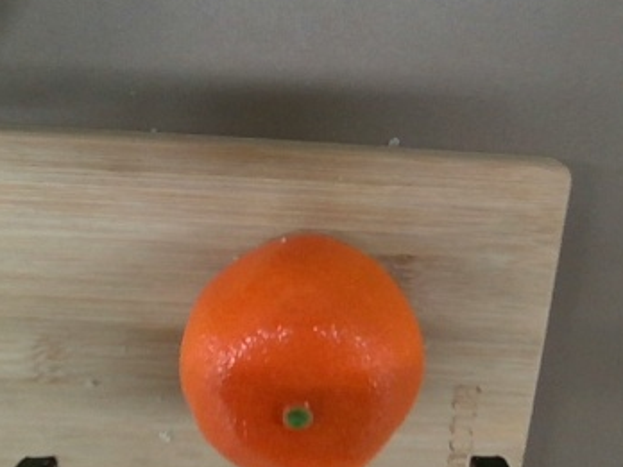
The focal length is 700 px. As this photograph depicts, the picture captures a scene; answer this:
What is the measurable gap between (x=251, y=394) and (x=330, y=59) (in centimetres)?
11.3

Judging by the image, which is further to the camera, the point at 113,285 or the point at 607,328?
the point at 607,328

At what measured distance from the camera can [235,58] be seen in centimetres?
23.2

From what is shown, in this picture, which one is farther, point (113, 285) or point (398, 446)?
point (398, 446)

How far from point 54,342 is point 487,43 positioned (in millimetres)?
183

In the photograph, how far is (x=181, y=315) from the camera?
244mm

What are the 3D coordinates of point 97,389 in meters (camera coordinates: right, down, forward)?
(-0.077, 0.056, 0.252)

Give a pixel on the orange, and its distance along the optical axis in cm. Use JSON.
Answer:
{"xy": [301, 356], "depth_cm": 19.1}

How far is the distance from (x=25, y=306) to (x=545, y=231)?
18.2 centimetres

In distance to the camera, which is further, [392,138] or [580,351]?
[580,351]

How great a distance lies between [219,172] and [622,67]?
0.470 feet

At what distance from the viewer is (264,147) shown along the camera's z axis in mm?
228

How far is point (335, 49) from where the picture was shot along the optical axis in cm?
23.2

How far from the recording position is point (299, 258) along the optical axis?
20.4 cm

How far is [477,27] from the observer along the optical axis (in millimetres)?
232

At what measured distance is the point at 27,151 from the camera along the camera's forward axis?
0.224 m

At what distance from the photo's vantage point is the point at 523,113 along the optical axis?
0.241 m

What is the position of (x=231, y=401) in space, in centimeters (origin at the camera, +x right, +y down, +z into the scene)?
(-2.2, 4.7, 19.5)
